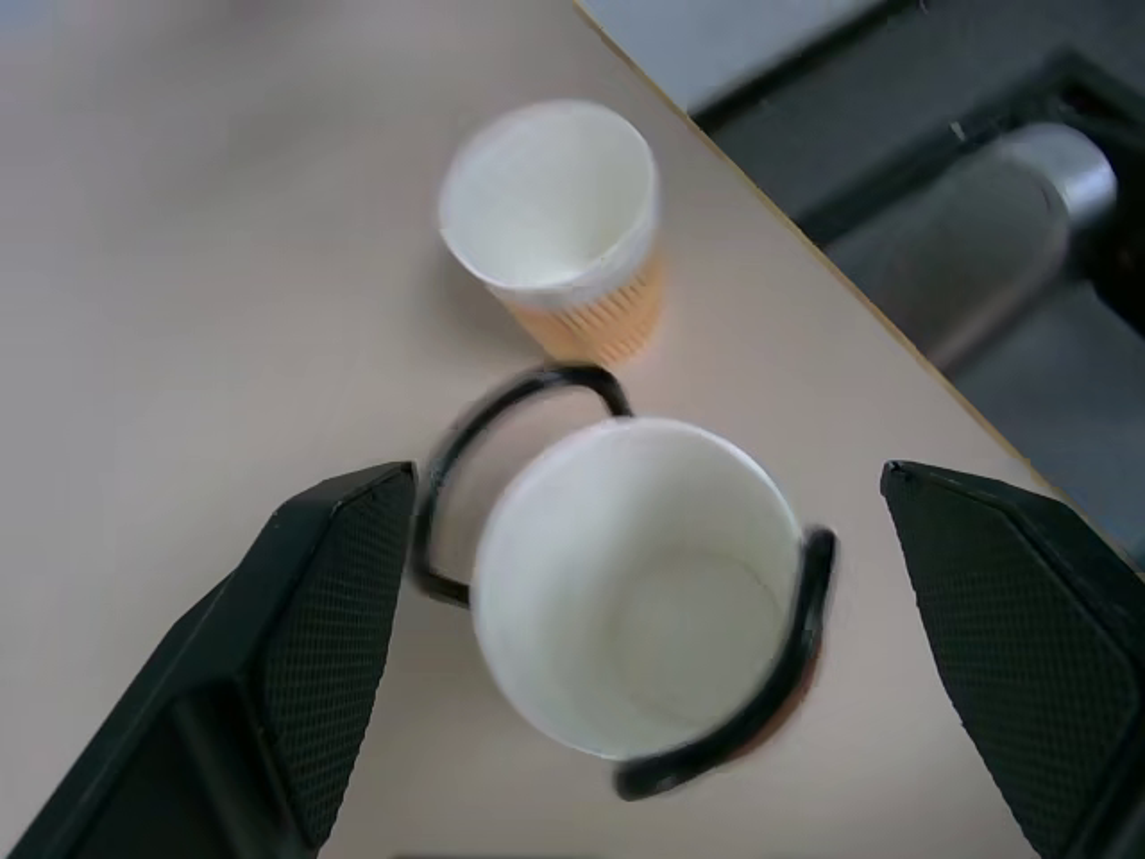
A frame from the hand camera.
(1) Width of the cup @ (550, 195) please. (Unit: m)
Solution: Approximately 0.092 m.
